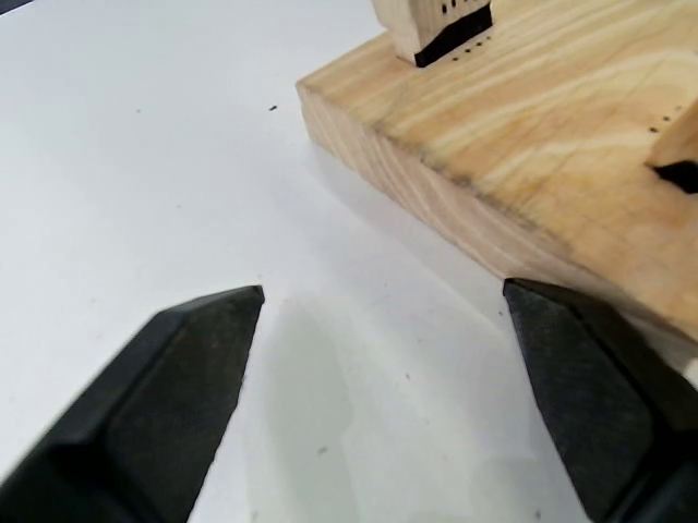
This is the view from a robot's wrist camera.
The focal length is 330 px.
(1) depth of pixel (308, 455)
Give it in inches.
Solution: 3.4 inches
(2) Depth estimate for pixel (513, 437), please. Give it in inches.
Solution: 3.2 inches
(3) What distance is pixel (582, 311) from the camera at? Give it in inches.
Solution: 2.6 inches
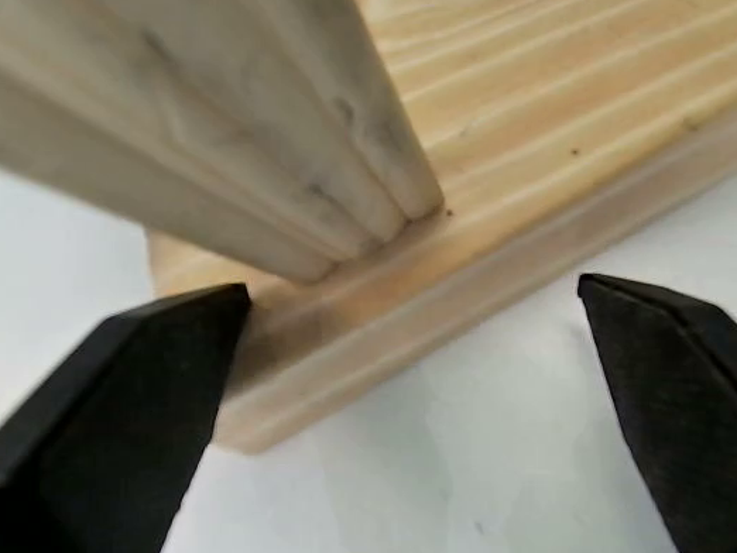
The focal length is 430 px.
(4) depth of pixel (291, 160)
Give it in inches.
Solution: 2.6 inches
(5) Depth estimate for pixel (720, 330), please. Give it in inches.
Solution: 2.4 inches
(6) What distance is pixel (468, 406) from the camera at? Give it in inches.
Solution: 4.3 inches
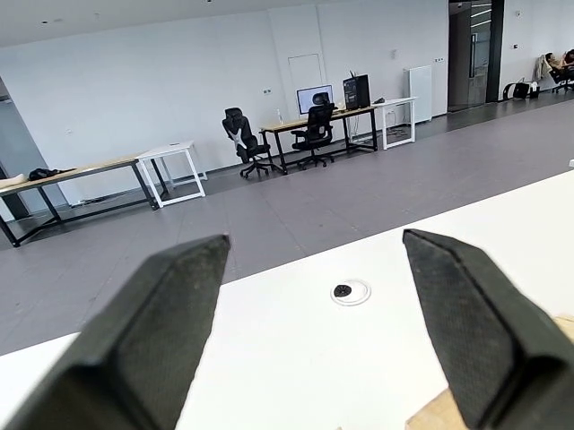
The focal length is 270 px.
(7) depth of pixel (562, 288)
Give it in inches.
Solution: 14.2 inches
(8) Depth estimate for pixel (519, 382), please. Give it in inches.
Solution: 1.9 inches
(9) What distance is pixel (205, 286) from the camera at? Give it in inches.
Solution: 3.2 inches
